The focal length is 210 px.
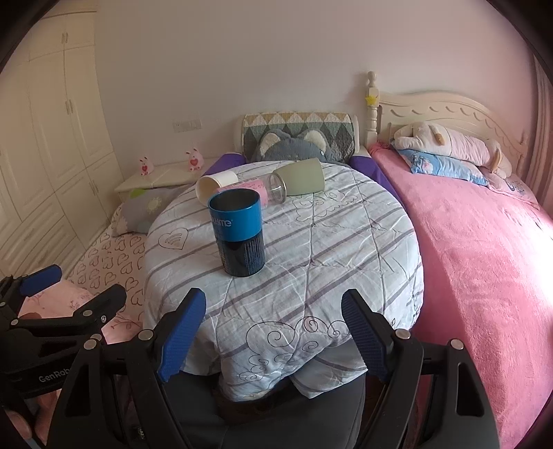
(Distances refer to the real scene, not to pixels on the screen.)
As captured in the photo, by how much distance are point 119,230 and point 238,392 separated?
1.33 meters

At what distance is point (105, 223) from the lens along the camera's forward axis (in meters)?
1.58

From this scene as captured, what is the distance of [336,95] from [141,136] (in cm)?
158.2

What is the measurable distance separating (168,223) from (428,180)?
1.09m

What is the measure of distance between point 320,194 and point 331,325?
0.30 metres

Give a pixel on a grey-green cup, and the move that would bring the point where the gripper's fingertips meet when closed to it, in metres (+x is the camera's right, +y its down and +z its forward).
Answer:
[302, 177], offset (0.062, -0.160, 0.302)

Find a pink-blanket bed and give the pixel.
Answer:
[484, 249]

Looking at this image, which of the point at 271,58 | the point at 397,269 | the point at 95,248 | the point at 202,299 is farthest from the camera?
the point at 95,248

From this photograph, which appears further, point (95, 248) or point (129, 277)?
point (95, 248)

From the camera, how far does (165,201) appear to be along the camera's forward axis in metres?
1.12

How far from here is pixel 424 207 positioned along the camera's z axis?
65.3cm

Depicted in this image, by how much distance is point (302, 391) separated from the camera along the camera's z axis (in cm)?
28.7

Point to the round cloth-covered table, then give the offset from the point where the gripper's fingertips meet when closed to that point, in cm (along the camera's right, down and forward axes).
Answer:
(328,263), offset (8.0, 0.2, 17.1)

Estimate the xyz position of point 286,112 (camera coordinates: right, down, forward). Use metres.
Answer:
(0.084, -0.772, 1.169)

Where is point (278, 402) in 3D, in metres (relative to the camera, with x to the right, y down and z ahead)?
(0.010, 0.319, 0.319)

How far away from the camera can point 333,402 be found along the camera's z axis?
0.914 feet

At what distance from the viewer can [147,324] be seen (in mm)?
324

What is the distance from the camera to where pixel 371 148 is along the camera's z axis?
45.97 inches

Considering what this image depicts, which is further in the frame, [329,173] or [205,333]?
[329,173]

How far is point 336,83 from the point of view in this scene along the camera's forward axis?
3.394 ft

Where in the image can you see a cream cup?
(216, 187)
